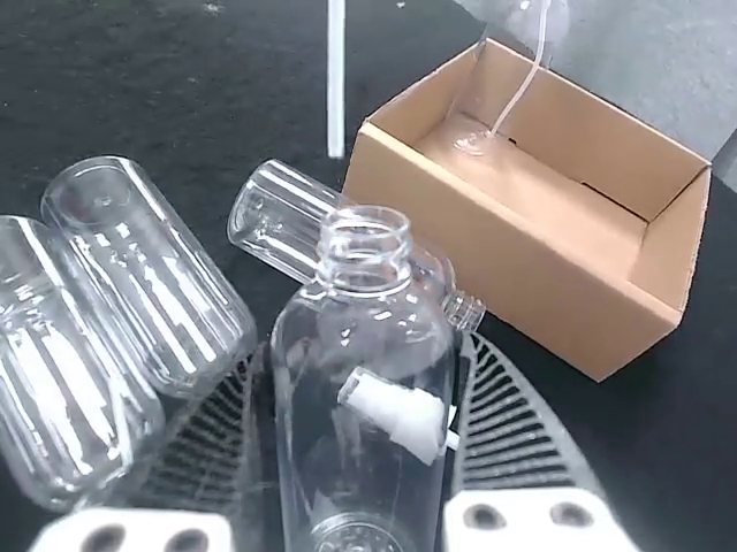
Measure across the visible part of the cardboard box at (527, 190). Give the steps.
Physical span ≈ 15.8 cm
Endpoints: (391, 101), (687, 294)
Span in pixels = √((687 - 391)² + (294 - 101)²) = 353 px
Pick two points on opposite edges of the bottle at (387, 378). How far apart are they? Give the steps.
Physical span ≈ 4.0 cm
Endpoints: (274, 378), (451, 378)
Span in pixels = 451 - 274 = 177 px
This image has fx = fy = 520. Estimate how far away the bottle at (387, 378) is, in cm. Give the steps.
Depth = focal length · physical span / span in pixels = 520 · 4.0 / 177 = 11.8 cm
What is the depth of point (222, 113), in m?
0.289
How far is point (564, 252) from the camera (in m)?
0.221
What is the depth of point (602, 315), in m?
0.225
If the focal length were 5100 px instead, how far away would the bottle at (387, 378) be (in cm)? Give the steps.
Depth = focal length · physical span / span in pixels = 5100 · 4.0 / 177 = 115.3 cm
